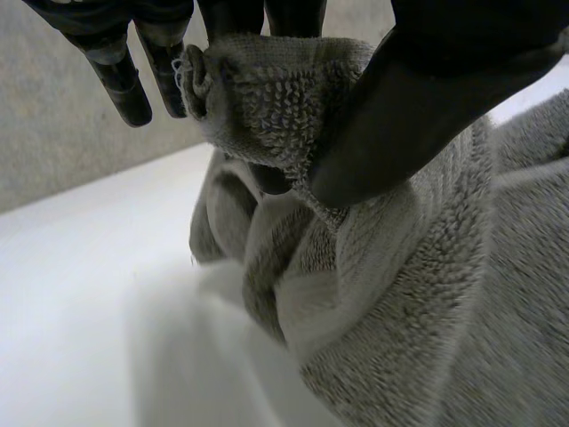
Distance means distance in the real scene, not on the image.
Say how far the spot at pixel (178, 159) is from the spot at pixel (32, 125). 229 mm
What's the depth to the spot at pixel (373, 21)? 775 mm
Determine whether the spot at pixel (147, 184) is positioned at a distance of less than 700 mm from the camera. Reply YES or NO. YES
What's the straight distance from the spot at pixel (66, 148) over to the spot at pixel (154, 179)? 169 mm
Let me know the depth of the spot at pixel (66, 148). 586 mm
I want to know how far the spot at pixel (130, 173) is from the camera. 620 mm
